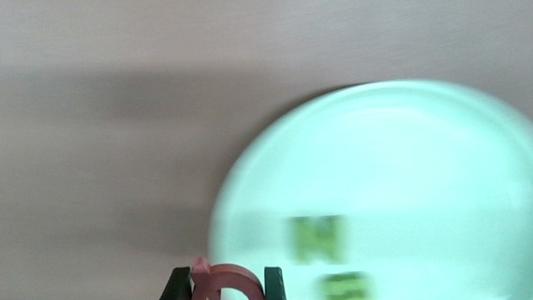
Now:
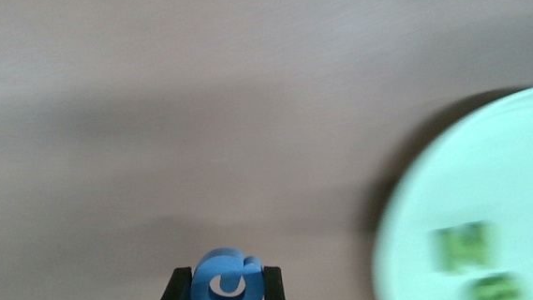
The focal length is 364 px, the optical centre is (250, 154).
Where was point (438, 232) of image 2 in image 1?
[294, 220]
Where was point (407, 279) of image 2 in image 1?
[257, 262]
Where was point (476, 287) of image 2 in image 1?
[326, 282]
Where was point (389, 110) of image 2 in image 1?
[253, 89]
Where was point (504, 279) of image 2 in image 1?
[354, 278]
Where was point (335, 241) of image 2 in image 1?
[192, 212]
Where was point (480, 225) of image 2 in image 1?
[335, 219]
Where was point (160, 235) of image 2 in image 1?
[24, 178]
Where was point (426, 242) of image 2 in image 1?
[282, 228]
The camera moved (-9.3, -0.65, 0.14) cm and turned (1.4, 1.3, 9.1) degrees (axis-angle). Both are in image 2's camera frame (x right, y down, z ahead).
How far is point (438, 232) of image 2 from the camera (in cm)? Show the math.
Same point in image 1: (294, 220)
Lens distortion: small
Corrected for the turn = (294, 220) rotated by (-1.4, -1.3, -9.1) degrees = (296, 222)
Disparity in x = 296 - 438 = -142 px
Pixels from centre = 296 - 250 = 46 px
Depth = (focal length × move right - pixels from centre × move ahead) / disparity = (364 × (-9.3) - 46 × 0.14) / (-142) = (-3385.2 - 6.44) / (-142) = -3391.64 / (-142) = 23.9 cm
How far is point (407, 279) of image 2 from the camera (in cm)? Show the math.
Same point in image 1: (257, 262)
Lens distortion: small
Corrected for the turn = (257, 262) rotated by (-1.4, -1.3, -9.1) degrees = (267, 270)
Disparity in x = 267 - 407 = -140 px
Pixels from centre = 267 - 250 = 17 px
Depth = (focal length × move right - pixels from centre × move ahead) / disparity = (364 × (-9.3) - 17 × 0.14) / (-140) = (-3385.2 - 2.38) / (-140) = -3387.58 / (-140) = 24.2 cm
